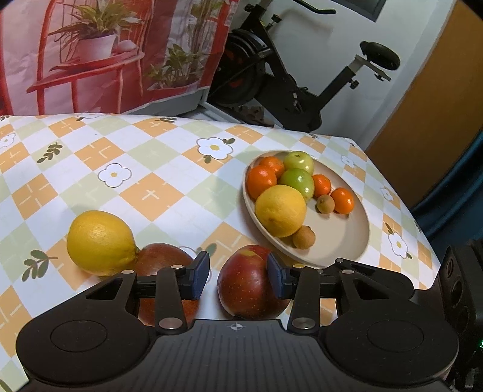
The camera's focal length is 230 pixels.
In a left-right mirrored copy of this photo, which side shows the beige plate @ 341,236, left or right?
left
If a portrait-mode effect kept the foreground crisp and blurred the background, which of the green apple @ 297,178 or the red apple @ 245,293 would end up sharper?
the red apple
Scanning this photo from top to bottom, which do you reach first, the red apple @ 245,293 or the large lemon @ 280,208?
the large lemon
